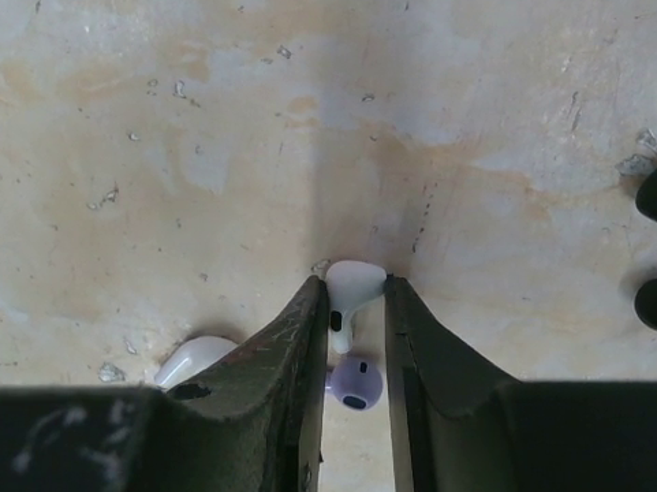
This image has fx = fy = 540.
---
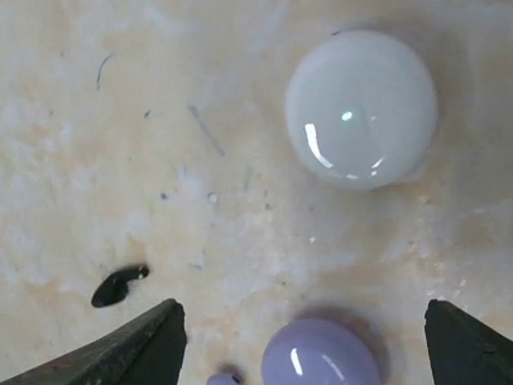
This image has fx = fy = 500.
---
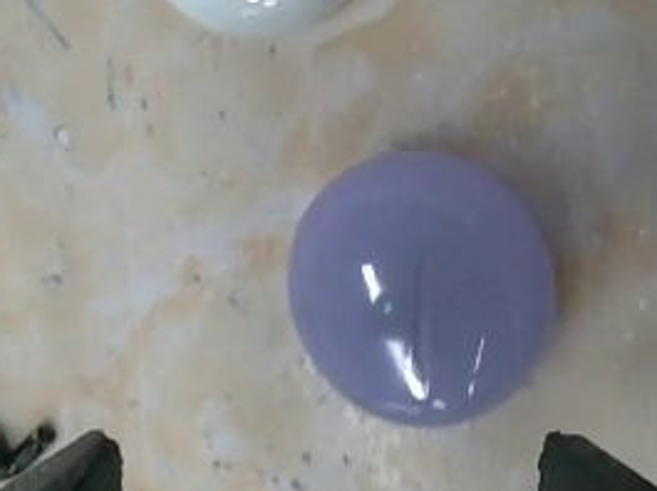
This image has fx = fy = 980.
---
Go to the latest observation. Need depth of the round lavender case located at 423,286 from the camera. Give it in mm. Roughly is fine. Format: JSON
{"result_mm": 164}
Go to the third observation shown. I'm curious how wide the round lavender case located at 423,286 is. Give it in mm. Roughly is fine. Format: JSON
{"result_mm": 48}
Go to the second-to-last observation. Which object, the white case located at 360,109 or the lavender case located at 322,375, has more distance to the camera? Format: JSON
{"result": "lavender case"}
